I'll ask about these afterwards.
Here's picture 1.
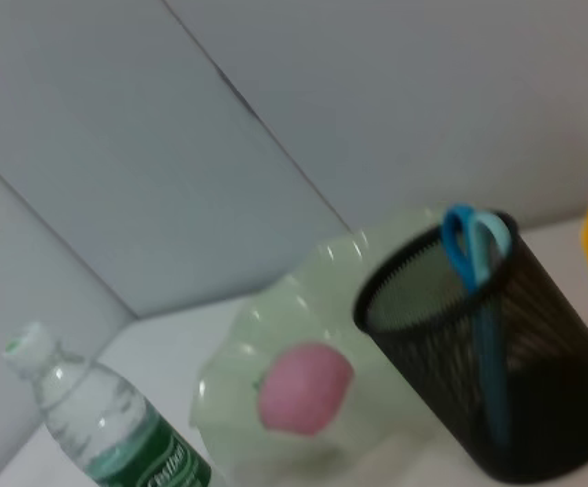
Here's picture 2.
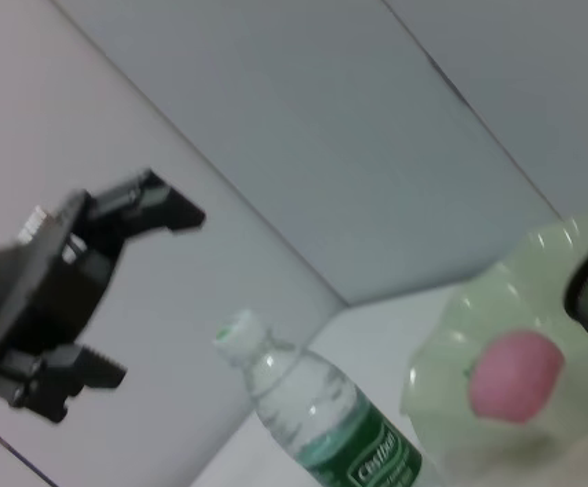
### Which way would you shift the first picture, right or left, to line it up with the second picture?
right

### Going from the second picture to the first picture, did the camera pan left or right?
right

